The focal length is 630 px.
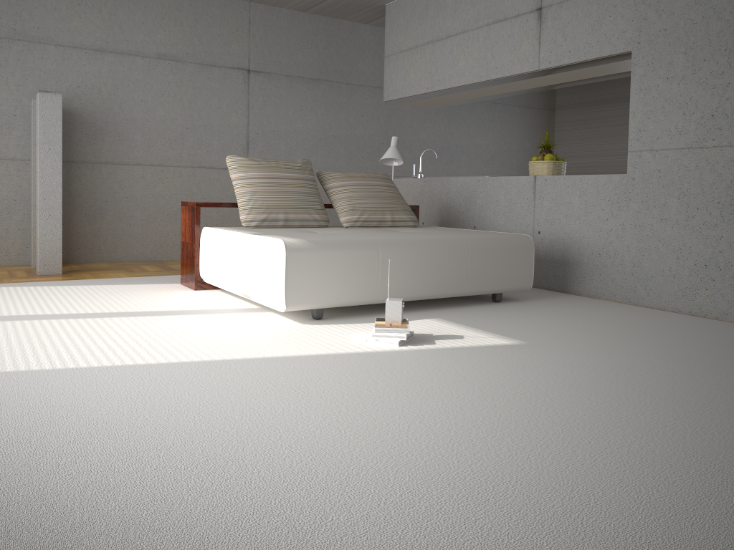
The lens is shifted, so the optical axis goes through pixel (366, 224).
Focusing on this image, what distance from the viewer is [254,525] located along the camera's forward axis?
1516 mm

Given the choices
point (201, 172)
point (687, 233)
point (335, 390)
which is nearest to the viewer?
point (335, 390)

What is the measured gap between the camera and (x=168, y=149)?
7320 millimetres

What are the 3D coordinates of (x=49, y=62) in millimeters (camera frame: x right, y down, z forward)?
(-3316, -1692, 6624)

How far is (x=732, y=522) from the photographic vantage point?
158 cm

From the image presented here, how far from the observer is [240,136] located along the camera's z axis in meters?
7.77

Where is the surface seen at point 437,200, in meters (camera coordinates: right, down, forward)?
(0.77, -0.26, 6.92)

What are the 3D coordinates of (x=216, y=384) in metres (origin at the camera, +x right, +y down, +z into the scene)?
(-0.62, 0.66, 2.62)

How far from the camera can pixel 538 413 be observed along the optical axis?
235 centimetres

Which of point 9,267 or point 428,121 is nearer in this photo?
point 9,267

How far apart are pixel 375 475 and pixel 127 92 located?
6.29 meters

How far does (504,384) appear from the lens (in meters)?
2.71

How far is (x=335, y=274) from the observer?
3981 mm

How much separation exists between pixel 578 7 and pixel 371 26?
12.8 ft

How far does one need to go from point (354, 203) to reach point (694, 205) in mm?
2632

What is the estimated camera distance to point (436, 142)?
9.40 m

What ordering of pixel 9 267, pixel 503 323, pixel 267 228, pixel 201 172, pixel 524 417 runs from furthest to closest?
pixel 201 172
pixel 9 267
pixel 267 228
pixel 503 323
pixel 524 417

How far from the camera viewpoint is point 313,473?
181cm

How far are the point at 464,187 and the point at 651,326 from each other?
110 inches

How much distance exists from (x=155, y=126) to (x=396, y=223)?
330 cm

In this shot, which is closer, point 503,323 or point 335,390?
point 335,390

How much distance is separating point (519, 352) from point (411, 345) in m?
0.56

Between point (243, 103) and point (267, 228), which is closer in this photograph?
point (267, 228)
